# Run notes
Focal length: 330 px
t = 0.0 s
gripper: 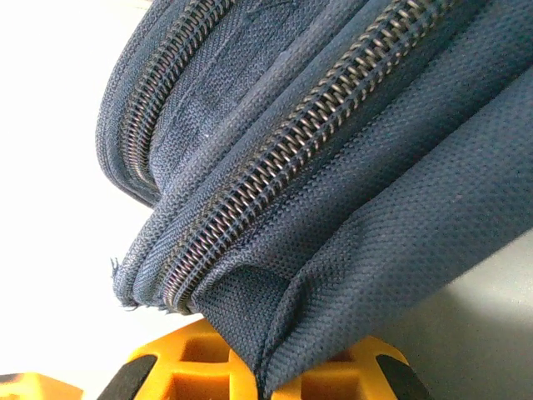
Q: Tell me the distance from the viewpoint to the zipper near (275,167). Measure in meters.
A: About 0.054 meters.
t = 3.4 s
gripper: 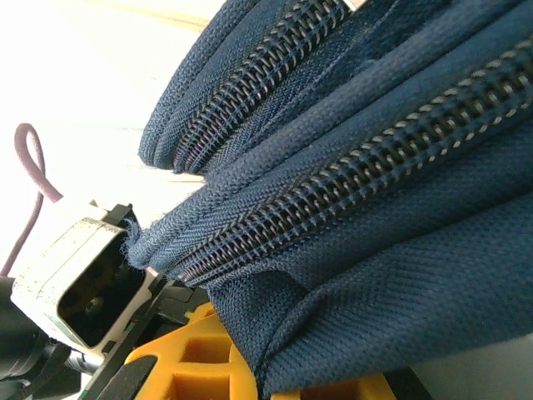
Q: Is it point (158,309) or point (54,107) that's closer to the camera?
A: Point (158,309).
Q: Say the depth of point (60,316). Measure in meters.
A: About 0.123 meters.
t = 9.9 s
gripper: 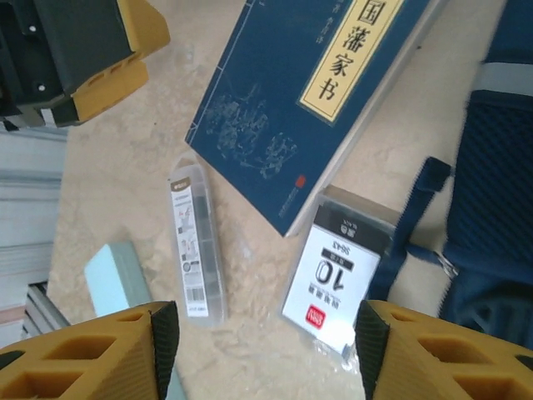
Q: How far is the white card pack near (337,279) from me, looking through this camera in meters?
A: About 0.195 meters.
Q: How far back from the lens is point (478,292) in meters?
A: About 0.131 meters.
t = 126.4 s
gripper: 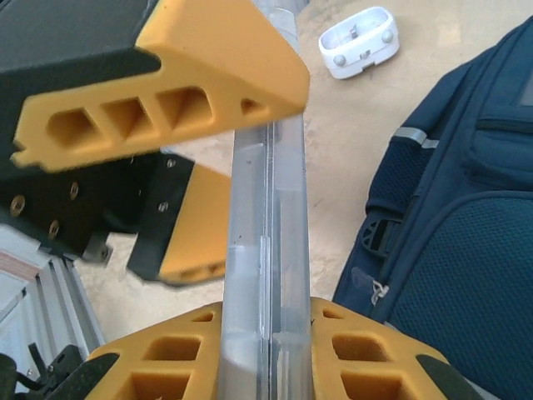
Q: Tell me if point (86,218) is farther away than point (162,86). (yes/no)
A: Yes.
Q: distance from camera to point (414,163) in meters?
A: About 0.265 meters.
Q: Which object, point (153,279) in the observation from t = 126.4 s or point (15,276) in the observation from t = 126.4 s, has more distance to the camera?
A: Point (15,276) in the observation from t = 126.4 s.
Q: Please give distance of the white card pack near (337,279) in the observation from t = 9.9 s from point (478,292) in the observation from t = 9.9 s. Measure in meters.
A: About 0.078 meters.
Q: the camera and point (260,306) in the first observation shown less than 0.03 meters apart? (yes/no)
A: No.
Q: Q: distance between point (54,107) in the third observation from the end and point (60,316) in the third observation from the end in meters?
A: About 0.598 meters.
